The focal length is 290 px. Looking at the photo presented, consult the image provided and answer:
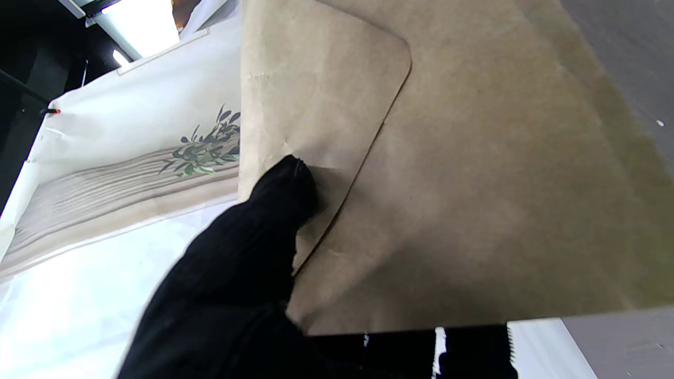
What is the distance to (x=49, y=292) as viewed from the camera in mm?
594

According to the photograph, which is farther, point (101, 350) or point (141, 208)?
point (141, 208)

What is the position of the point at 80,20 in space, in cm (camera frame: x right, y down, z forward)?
(-260.6, -185.5, 299.2)

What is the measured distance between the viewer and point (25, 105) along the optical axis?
2442 millimetres

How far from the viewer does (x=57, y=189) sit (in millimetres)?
826

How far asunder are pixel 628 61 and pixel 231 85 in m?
0.958

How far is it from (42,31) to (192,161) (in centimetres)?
341.1

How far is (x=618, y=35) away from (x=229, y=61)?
40.97 inches

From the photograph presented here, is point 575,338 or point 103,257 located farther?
point 103,257

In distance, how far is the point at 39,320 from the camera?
1.836 feet

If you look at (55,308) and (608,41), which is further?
(55,308)

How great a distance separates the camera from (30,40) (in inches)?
103.55

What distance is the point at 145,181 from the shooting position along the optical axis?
753mm

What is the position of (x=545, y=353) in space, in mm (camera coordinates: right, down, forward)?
(298, 215, 385)

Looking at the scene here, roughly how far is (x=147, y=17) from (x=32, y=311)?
3.375 m

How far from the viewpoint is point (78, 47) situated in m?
3.082

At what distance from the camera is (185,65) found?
1.047 metres
